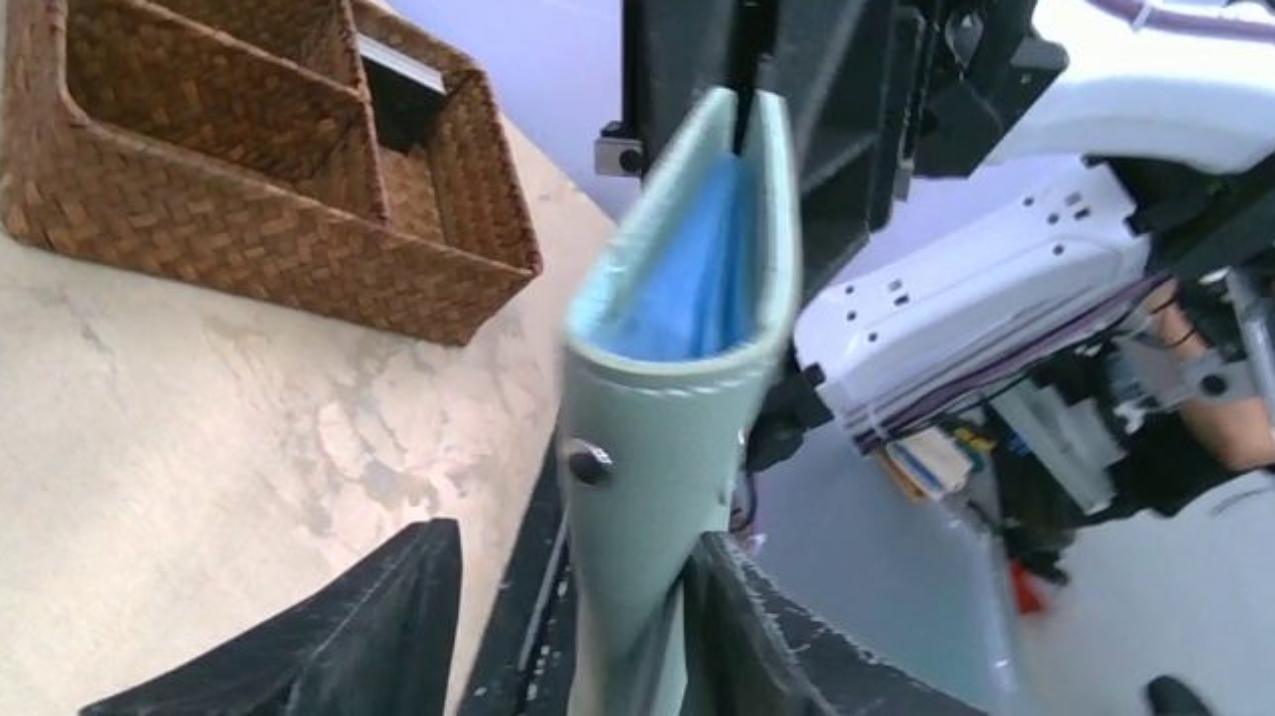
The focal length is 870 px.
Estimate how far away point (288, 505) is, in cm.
41.3
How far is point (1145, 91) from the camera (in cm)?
36.2
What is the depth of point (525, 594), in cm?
49.1
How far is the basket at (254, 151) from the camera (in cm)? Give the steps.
Actual size ≈ 27.4 cm
Edges: (7, 54), (516, 174)
Apparent size = √((516 − 7)² + (174 − 54)²) = 523 px
Distance = focal length × actual size / apparent size = 870 × 27.4 / 523 = 45.6 cm
